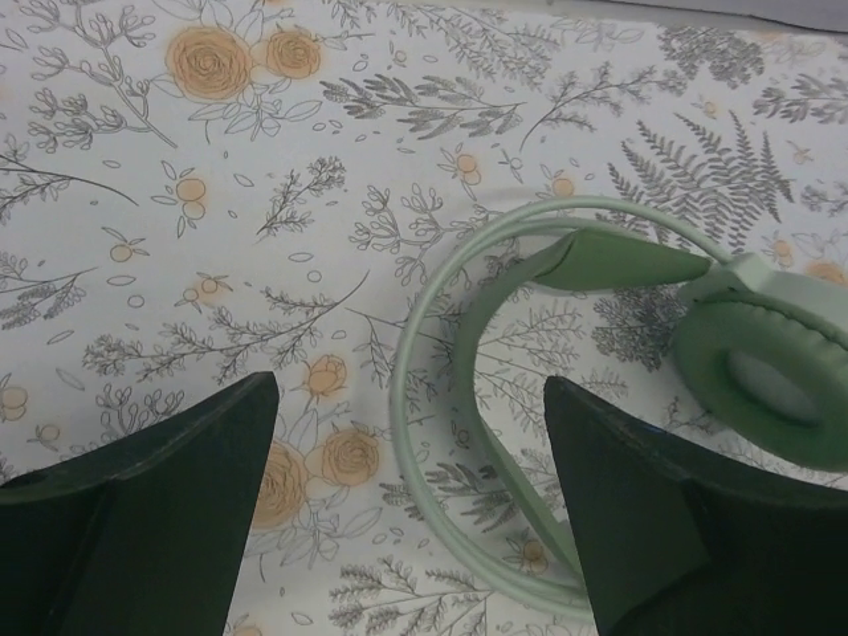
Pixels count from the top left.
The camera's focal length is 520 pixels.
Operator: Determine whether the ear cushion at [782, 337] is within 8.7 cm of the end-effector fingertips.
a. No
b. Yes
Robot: a. No
